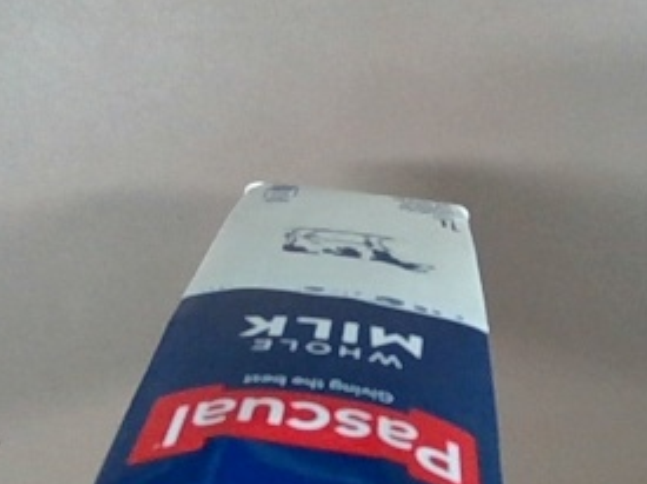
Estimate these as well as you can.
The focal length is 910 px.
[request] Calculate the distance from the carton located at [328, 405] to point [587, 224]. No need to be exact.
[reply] about 31 centimeters
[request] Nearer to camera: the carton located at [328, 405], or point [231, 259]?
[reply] the carton located at [328, 405]
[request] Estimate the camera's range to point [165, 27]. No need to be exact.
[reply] about 42 centimeters
